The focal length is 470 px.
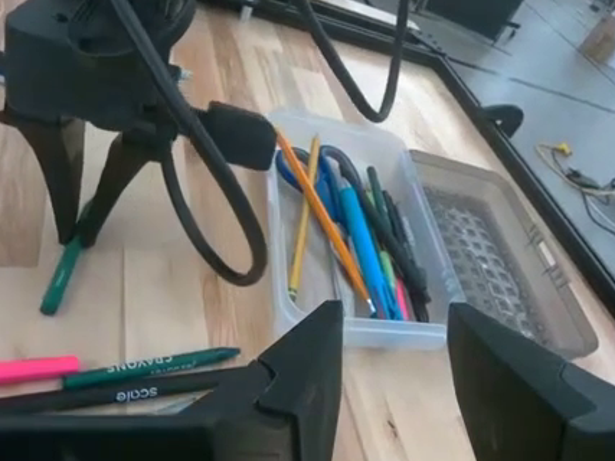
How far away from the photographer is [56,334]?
250 mm

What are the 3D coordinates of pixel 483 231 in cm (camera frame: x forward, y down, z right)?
(45.1, 0.1, 17.5)

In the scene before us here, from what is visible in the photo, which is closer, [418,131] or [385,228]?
[385,228]

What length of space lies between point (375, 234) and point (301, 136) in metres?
0.117

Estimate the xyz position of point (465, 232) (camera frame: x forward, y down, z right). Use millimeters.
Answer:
(438, 2, 153)

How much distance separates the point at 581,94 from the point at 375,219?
438.0 cm

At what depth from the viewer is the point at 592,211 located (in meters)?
2.587

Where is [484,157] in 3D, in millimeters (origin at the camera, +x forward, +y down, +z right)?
(578, -93, 226)

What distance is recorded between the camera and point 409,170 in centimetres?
41.3

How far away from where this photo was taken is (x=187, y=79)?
449mm

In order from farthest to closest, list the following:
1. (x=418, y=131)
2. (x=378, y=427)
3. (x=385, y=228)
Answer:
(x=418, y=131), (x=385, y=228), (x=378, y=427)

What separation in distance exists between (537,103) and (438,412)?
3.720 metres

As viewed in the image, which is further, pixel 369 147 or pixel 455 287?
pixel 369 147

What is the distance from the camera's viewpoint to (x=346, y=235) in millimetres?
361

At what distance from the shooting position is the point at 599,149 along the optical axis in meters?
3.257

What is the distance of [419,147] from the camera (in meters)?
0.532

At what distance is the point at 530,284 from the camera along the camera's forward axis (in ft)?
1.351

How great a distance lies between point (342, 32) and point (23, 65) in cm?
52.5

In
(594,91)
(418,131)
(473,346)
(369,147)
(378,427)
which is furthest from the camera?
(594,91)

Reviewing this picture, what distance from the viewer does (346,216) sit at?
36.3cm

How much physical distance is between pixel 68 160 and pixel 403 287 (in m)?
0.225

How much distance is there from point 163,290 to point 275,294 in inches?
2.64

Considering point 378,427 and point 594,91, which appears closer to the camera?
point 378,427
